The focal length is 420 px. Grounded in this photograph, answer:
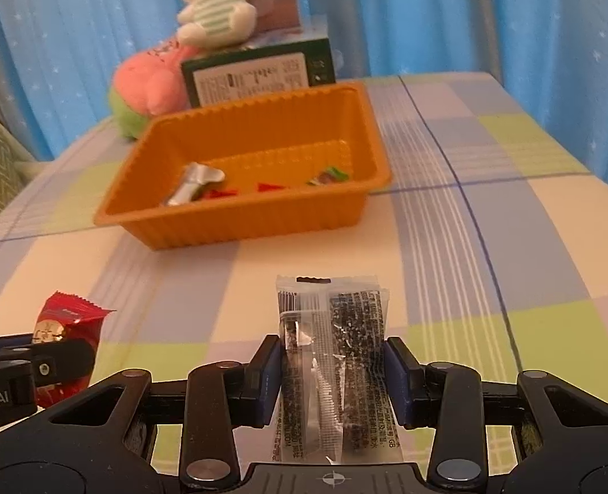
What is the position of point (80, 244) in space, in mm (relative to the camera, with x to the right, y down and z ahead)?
(-261, -2, 449)

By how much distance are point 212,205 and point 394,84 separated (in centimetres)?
48.2

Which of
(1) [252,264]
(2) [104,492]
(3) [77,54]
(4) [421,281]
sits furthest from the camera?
(3) [77,54]

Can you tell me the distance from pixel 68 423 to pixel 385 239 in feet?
1.066

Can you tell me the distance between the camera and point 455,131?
1.667 ft

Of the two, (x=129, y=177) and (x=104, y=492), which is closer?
(x=104, y=492)

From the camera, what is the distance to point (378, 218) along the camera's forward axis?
396mm

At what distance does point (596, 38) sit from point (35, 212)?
39.05 inches

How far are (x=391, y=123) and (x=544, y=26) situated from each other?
1.460ft

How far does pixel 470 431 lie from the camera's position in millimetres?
66

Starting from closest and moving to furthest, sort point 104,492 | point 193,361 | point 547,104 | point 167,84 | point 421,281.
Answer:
point 104,492 → point 193,361 → point 421,281 → point 167,84 → point 547,104

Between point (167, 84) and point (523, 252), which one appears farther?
point (167, 84)

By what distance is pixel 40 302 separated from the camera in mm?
379

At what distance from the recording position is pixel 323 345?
0.452ft

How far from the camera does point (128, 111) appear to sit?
0.616 meters

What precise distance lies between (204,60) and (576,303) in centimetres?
51.0

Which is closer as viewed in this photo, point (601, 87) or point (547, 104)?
point (601, 87)

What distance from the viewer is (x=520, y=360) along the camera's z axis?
24.9cm

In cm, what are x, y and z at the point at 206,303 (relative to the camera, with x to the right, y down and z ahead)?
(-8.1, 4.7, 34.6)

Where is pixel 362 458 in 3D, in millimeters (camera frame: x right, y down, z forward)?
(18, 67, 122)

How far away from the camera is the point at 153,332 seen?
1.078ft

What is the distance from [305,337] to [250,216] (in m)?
0.241

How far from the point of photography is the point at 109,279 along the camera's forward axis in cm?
39.1
